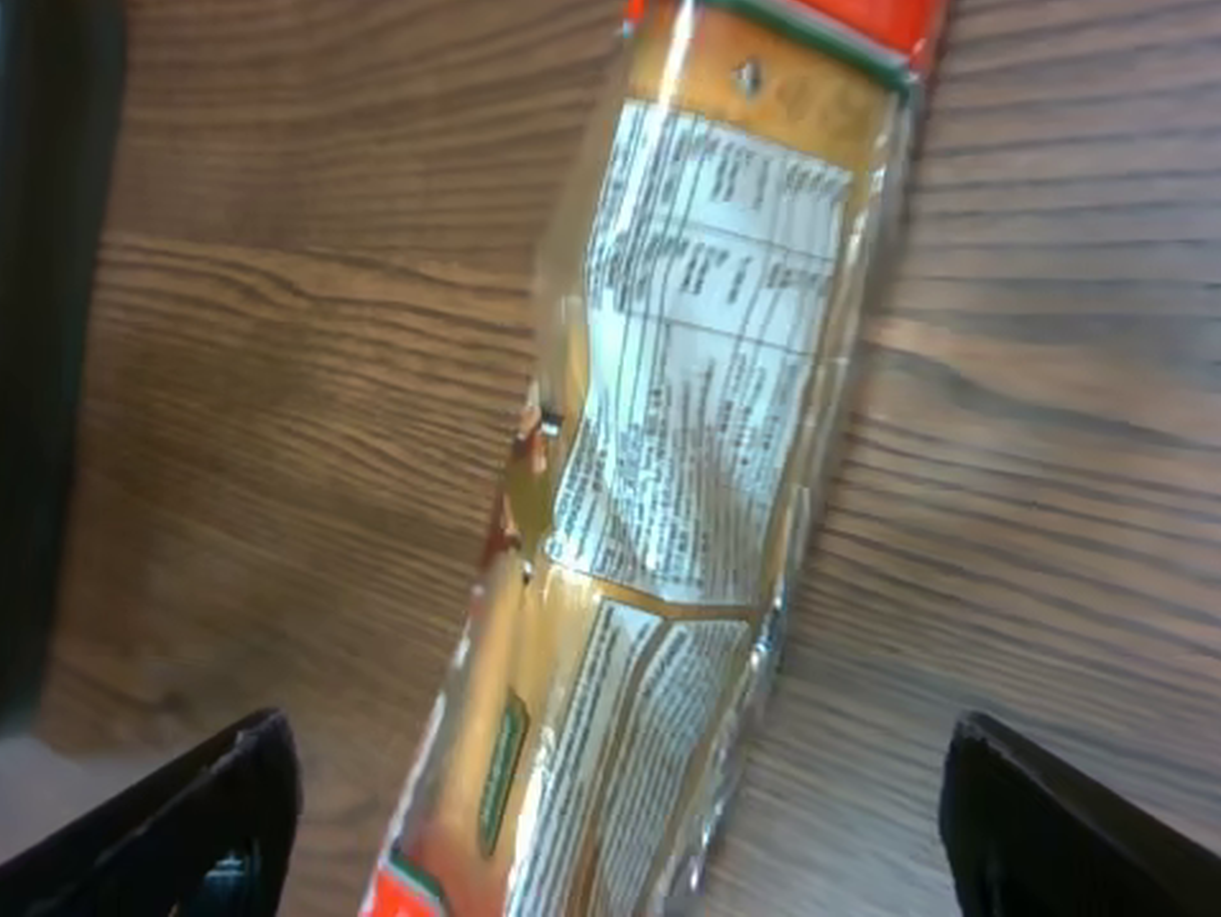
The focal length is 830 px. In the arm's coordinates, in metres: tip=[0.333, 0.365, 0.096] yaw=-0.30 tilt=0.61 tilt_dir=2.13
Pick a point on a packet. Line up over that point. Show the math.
Packet: at (675, 509)
Where the gripper would land: (830, 592)
Offset right in the image ≈ -0.017 m
Offset up in the image ≈ 0.022 m
Image right, in the arm's axes = (cos(yaw), sin(yaw)) = (cos(-0.30), sin(-0.30)) = (0.955, -0.296)
Image up, in the arm's axes = (-sin(yaw), cos(yaw)) = (0.296, 0.955)
Move = offset right × image right + offset up × image up = -0.017 × (0.955, -0.296) + 0.022 × (0.296, 0.955) = (-0.010, 0.026) m
Goal = tip + move = (0.333, 0.365) + (-0.010, 0.026) = (0.323, 0.391) m
Length of the move = √((-0.010)² + 0.026²) = 0.028 m
Lined up already (within 0.02 m)? 0.028 ≥ 0.02, so no
